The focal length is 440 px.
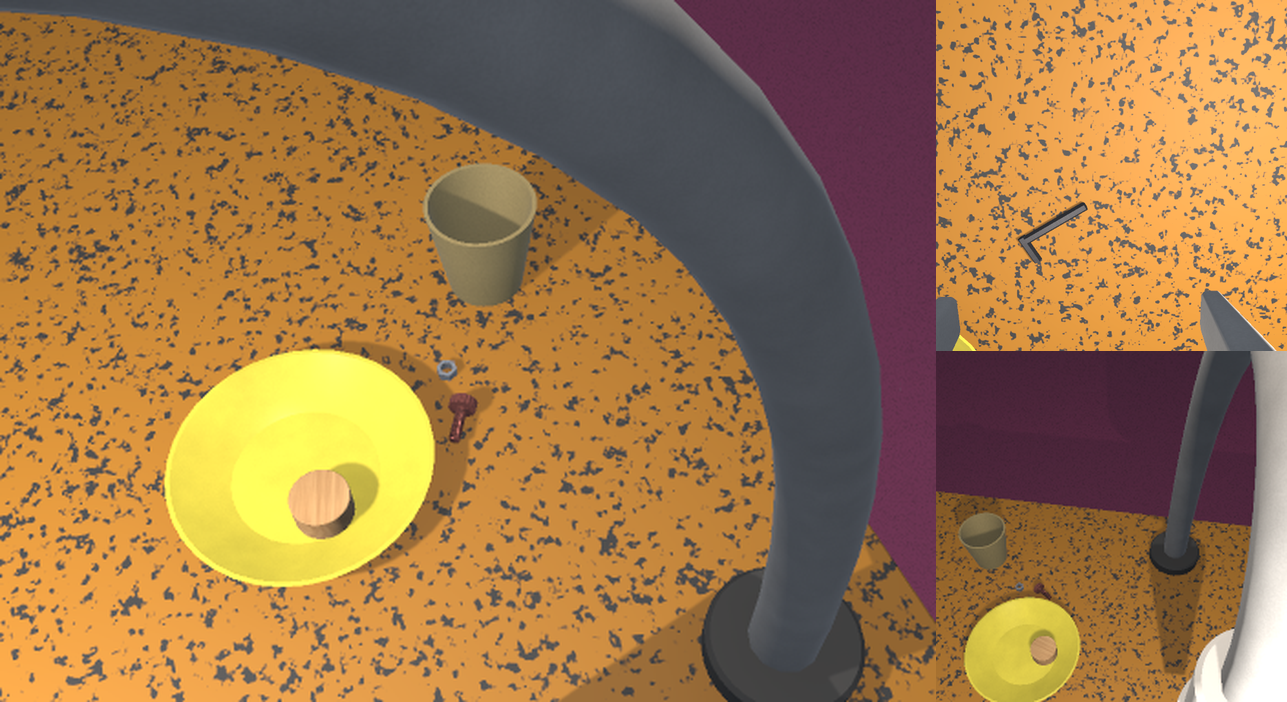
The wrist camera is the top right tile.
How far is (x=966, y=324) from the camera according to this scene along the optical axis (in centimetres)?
43.9

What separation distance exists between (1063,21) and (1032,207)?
16.6 centimetres

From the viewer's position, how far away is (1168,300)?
438 mm

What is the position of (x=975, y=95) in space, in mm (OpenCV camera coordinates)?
(-117, -69, 381)

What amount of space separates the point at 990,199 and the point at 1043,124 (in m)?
0.086

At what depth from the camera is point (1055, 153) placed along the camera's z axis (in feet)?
1.300

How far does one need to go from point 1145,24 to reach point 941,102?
7.33 inches

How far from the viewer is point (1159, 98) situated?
0.386 meters

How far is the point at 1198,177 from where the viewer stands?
1.331 ft

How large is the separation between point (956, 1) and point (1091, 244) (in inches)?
9.45

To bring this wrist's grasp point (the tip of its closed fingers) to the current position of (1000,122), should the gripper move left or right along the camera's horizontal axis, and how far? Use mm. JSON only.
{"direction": "left", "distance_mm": 87}

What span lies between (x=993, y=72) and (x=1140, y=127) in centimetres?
13.5

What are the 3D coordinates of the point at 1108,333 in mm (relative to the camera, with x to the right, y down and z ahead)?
(-3, 158, 446)

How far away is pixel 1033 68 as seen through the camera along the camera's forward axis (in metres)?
0.376

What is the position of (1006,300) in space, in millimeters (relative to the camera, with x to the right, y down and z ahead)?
(-103, 122, 433)

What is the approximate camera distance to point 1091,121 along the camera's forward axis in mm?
389

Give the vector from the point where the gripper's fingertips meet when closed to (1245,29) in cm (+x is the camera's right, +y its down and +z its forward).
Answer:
(12.2, -16.6, 23.3)

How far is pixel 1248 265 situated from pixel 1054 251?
0.615 feet

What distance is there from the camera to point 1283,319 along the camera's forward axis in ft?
1.468

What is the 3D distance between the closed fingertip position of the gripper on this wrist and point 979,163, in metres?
0.283

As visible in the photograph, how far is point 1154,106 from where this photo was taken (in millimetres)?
388
